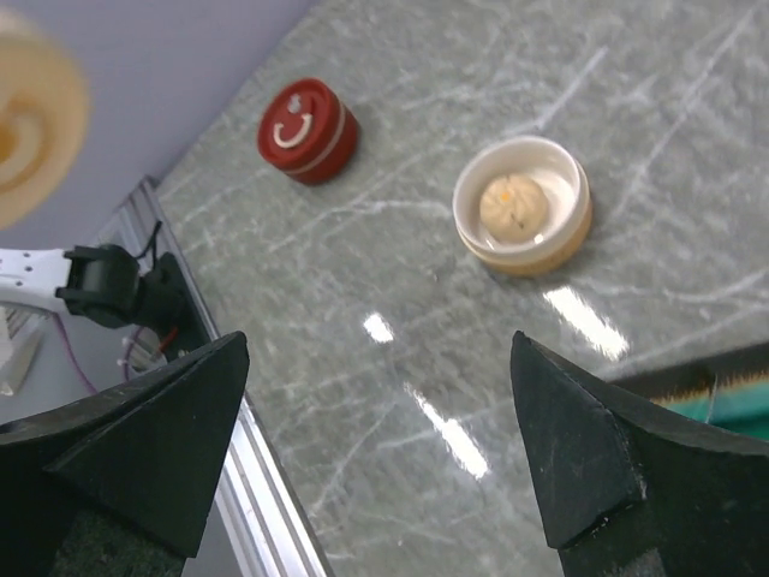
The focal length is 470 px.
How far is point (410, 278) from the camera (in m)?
0.494
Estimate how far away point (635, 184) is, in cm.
41.1
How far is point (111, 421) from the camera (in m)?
0.081
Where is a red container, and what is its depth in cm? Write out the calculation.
Location: (308, 131)
Edges: (283, 170), (334, 93)
Span in the image = √((334 - 283)² + (170 - 93)²) = 92 px
Actual span ≈ 10.8 cm
Distance = focal length × actual span / span in the image = 470 × 10.8 / 92 = 55.2 cm
